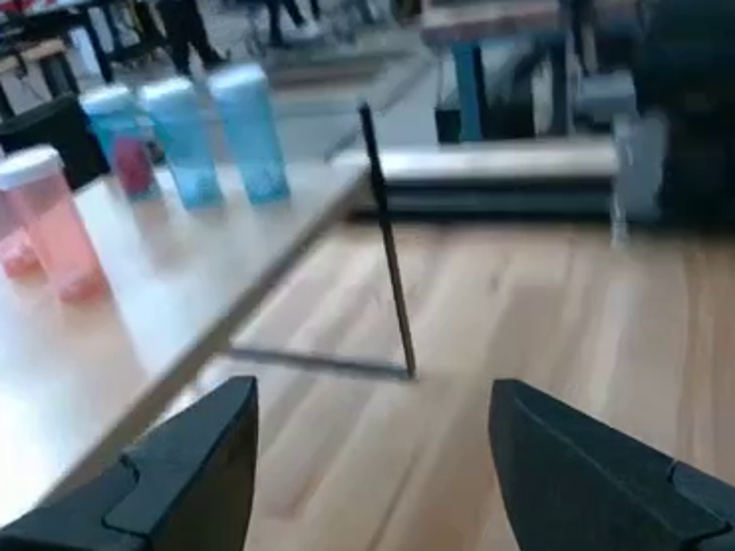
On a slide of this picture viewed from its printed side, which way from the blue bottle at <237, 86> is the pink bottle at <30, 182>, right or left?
Left.

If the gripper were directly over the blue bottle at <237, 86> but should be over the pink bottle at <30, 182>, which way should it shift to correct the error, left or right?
Left.

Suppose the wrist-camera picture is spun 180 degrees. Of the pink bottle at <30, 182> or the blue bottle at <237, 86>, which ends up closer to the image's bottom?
The blue bottle.

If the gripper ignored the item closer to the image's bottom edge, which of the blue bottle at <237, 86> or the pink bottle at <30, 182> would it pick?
The blue bottle.

